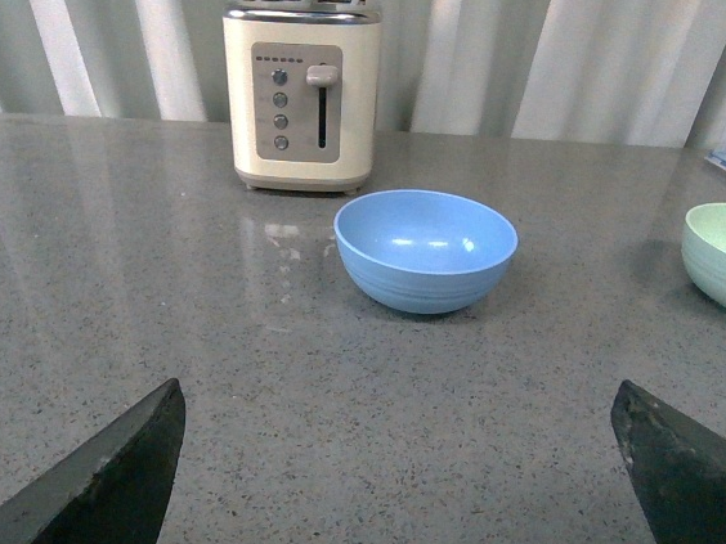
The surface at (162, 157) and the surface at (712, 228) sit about 60.6 cm from each other.
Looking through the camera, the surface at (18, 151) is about 64.9 cm away.
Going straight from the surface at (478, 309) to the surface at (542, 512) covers 17.2 cm.
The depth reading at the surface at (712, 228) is 45.4 cm.
